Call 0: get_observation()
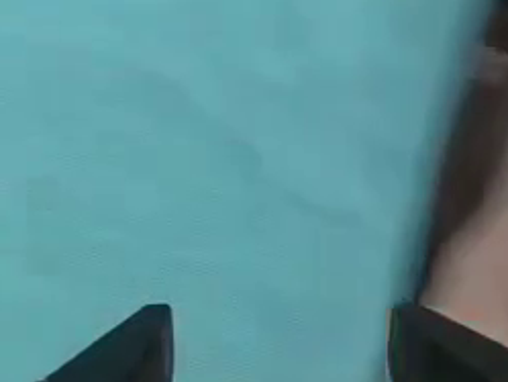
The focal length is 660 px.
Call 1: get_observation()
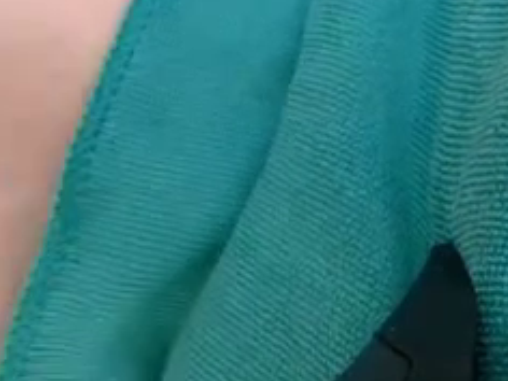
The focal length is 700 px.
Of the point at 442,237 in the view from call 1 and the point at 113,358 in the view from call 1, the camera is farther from the point at 113,358 in the view from call 1.
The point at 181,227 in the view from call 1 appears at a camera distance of 13.1 cm.
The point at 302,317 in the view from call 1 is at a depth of 11.1 cm.
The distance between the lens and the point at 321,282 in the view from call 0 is 20.4 cm.
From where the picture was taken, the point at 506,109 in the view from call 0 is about 20.4 cm away.
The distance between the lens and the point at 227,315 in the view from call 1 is 11.8 cm.
